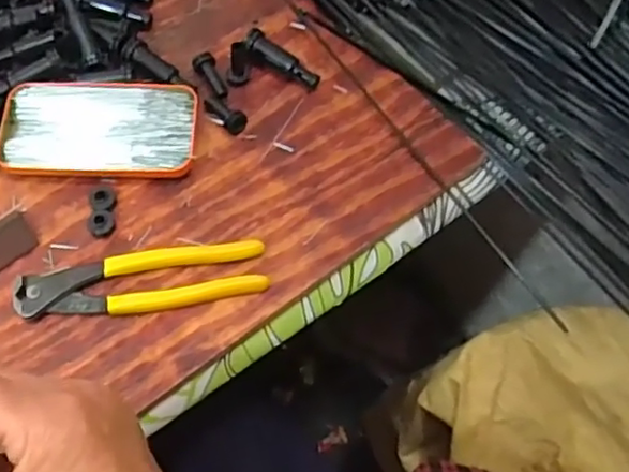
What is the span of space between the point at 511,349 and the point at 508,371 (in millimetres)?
22

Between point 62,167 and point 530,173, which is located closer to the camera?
point 62,167

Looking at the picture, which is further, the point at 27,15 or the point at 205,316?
the point at 27,15

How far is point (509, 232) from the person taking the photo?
0.958m

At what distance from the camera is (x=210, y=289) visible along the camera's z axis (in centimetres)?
43.9

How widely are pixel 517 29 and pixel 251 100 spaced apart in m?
0.220

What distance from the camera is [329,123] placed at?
20.38 inches

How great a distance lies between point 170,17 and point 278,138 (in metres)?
0.154

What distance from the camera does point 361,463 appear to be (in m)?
1.162

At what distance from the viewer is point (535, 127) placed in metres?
0.551

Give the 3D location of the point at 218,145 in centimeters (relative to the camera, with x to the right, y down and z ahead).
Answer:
(-7.4, -6.8, 50.3)

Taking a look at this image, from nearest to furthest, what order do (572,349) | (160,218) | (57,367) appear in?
1. (57,367)
2. (160,218)
3. (572,349)

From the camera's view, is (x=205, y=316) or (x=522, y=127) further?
(x=522, y=127)

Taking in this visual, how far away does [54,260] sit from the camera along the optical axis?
17.73 inches

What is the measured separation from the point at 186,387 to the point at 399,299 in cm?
74.4

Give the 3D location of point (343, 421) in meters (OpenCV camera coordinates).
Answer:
(0.045, 0.322, 1.198)

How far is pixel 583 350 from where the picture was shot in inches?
25.95

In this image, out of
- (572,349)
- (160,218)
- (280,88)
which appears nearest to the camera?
(160,218)

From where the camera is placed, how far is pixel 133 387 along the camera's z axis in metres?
0.414

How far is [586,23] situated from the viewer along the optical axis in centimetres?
53.9

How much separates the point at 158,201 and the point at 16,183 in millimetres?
108

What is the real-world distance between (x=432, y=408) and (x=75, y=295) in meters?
0.382

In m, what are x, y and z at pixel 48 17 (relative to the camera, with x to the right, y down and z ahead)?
(-0.217, -0.178, 0.523)
